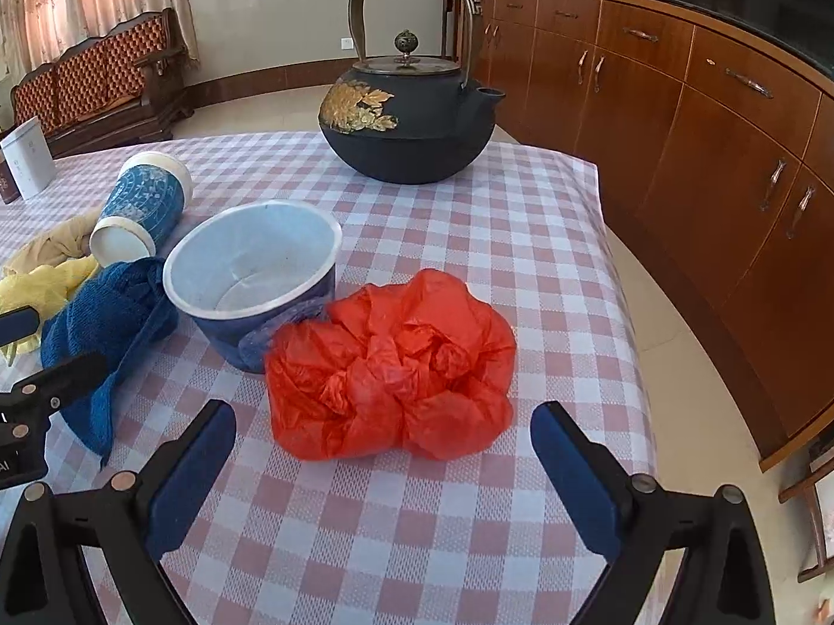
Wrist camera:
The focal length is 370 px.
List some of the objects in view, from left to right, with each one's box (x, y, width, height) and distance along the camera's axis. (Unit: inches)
- dark blue towel: [41, 257, 137, 208], 6.2 in
- blue paper cup: [90, 151, 103, 116], 8.5 in
- blue plastic bowl: [163, 200, 179, 173], 8.1 in
- red plastic bag: [265, 269, 251, 191], 4.6 in
- brown wooden cabinet: [489, 20, 46, 115], 49.7 in
- brown wooden cabinet: [521, 30, 73, 124], 40.0 in
- brown wooden cabinet: [576, 49, 106, 163], 30.3 in

